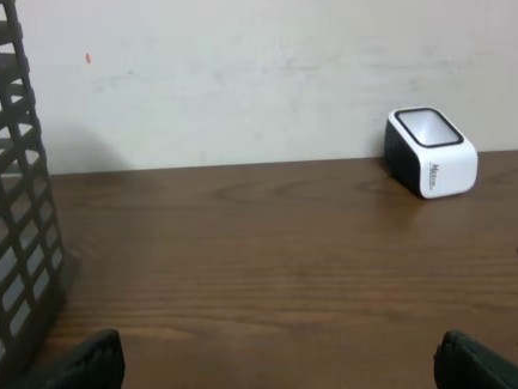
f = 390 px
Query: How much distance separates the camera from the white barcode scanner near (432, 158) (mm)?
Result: That's 479 millimeters.
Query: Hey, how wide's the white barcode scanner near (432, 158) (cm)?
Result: Approximately 12 centimeters.
